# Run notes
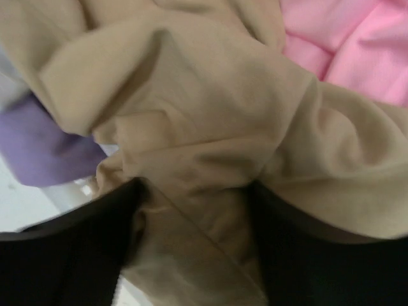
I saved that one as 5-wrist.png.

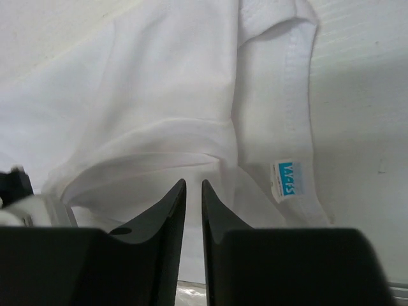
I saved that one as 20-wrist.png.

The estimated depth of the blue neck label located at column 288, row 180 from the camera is 0.155 metres.
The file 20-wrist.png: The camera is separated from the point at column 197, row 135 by 0.165 metres.
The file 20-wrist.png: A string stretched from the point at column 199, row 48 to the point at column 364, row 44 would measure 0.082 metres.
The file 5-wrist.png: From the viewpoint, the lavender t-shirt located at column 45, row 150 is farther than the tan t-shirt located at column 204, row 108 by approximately 0.032 metres.
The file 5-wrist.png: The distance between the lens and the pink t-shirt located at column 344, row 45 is 0.141 metres.
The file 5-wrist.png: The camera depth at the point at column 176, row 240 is 0.123 metres.
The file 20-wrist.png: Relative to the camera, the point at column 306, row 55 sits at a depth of 0.127 metres.
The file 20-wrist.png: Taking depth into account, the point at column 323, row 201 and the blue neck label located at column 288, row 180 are 0.028 metres apart.
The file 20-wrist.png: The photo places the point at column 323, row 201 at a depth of 0.159 metres.
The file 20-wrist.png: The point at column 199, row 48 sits 0.141 metres from the camera.
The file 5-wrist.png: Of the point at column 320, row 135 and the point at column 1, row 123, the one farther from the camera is the point at column 1, row 123.
